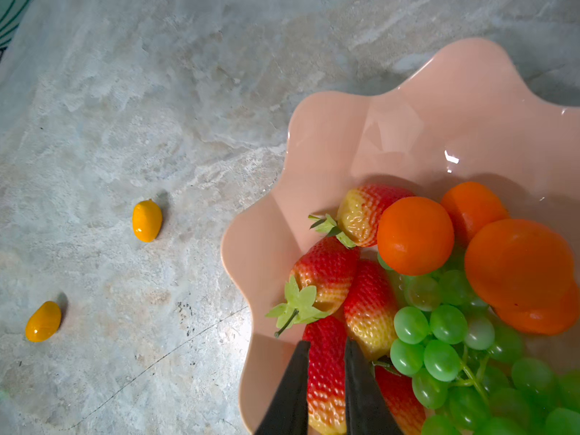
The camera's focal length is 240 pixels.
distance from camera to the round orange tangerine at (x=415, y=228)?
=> Approximately 0.140 meters.
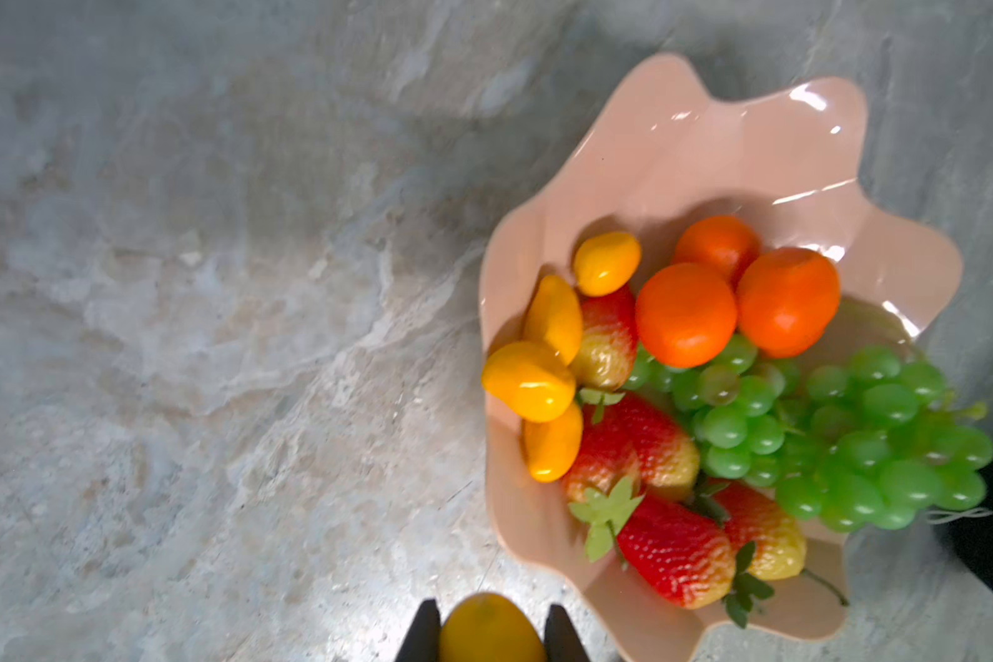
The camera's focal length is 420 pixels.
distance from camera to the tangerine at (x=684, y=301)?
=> Approximately 0.186 meters.
